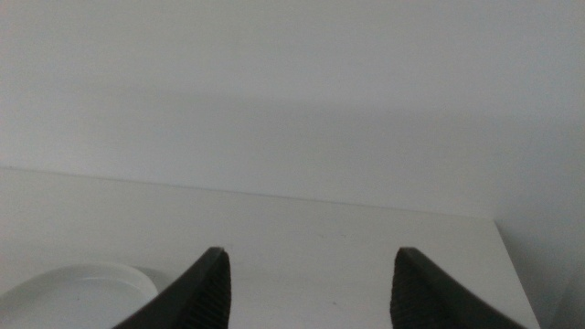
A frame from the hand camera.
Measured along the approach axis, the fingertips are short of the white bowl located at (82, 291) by 29.4cm.
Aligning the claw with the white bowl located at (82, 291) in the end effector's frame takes 24.8cm left and 23.2cm down.
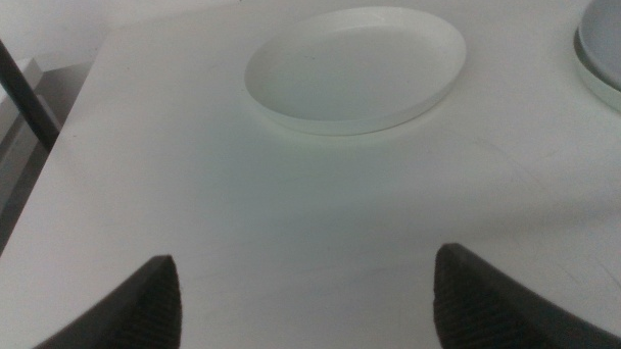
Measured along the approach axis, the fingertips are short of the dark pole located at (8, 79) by 28.1cm.
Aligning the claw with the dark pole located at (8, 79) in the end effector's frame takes 23.8cm left and 0.2cm up.
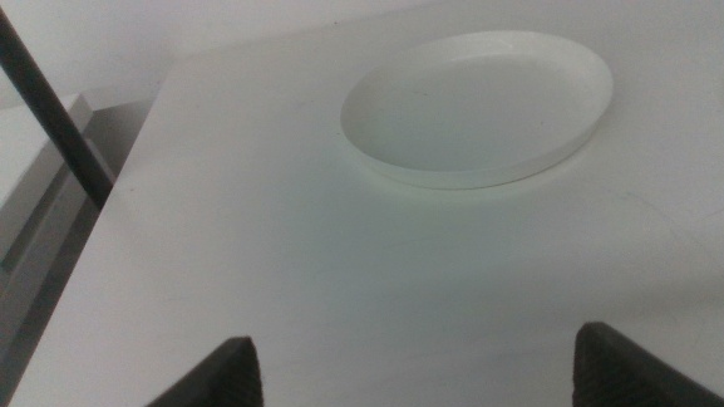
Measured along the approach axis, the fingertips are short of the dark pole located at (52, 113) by 28.3cm.
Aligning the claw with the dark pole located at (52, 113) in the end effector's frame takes 23.7cm left and 0.6cm up.
